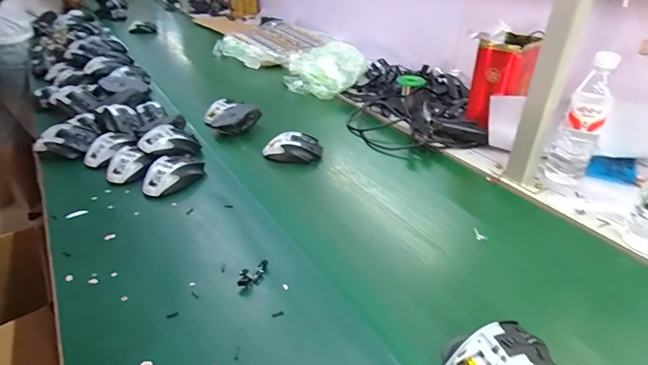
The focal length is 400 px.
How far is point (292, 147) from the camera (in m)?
0.807
